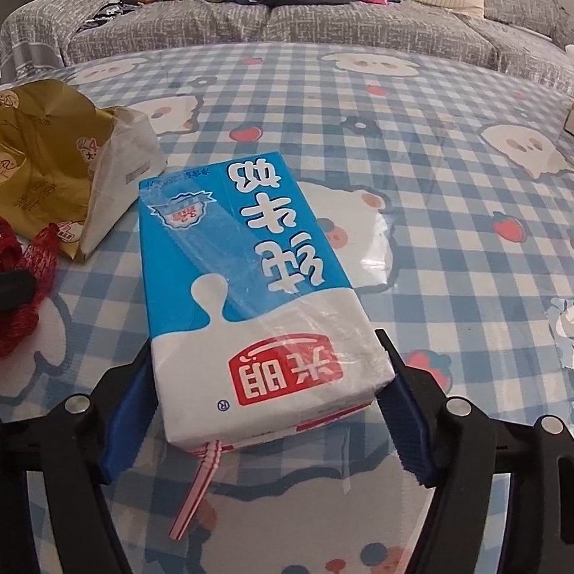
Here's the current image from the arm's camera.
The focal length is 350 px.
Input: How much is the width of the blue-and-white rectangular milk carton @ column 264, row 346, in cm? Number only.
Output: 6.3
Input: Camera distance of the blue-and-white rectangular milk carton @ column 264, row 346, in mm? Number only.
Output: 94
